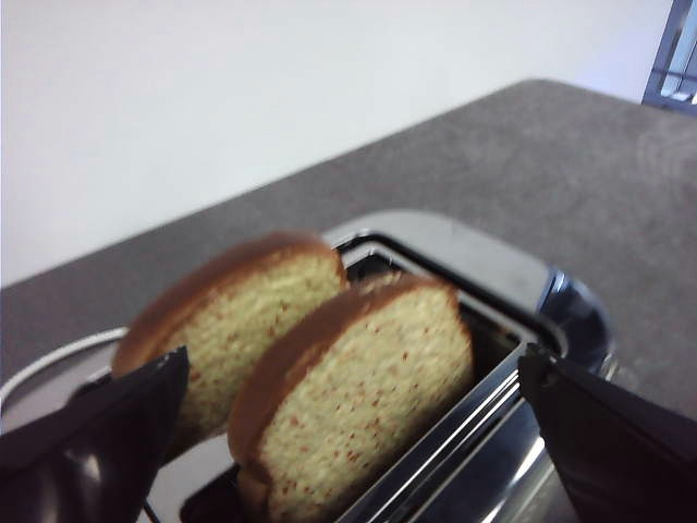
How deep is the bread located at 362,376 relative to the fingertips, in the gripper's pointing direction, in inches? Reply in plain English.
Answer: Approx. 1.2 inches.
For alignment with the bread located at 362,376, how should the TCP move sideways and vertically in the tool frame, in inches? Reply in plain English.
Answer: Correction is 0.1 inches right and 0.9 inches down.
